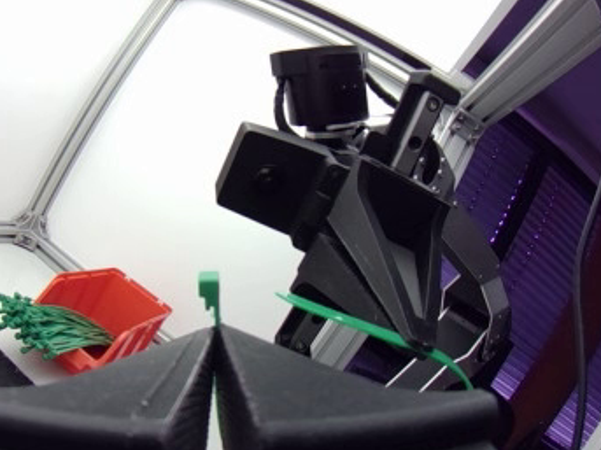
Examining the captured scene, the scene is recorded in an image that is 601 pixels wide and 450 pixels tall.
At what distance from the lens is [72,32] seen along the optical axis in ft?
2.08

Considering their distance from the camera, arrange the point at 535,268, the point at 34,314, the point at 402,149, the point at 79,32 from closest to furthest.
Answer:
the point at 402,149
the point at 34,314
the point at 79,32
the point at 535,268

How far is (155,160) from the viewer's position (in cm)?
81.5

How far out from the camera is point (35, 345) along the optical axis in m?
0.39

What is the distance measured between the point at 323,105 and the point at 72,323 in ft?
1.61

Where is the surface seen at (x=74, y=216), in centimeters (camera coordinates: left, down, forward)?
(52.0, -2.1, 81.4)

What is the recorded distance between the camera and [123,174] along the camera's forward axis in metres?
0.81

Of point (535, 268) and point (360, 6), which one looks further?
point (535, 268)

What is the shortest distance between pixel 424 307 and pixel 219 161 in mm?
737

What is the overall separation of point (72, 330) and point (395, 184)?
51.7 cm

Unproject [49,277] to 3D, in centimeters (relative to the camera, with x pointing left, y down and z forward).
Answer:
(53.2, 11.6, 72.5)

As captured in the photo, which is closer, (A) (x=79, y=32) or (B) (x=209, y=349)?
(B) (x=209, y=349)

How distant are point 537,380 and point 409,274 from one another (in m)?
2.65

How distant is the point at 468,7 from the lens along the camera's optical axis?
1.706 ft

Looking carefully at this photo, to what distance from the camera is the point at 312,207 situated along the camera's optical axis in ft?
0.63

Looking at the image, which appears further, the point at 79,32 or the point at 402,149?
the point at 79,32

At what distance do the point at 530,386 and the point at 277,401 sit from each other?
2.77m

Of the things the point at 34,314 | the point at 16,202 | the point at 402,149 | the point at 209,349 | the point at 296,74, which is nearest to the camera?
the point at 209,349

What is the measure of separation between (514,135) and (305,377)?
302.5cm

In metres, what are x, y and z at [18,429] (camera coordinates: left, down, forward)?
(0.030, 0.023, 0.032)

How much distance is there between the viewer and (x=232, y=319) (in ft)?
2.63

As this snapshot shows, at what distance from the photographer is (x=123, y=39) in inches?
31.22

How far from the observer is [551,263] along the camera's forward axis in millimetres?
2411
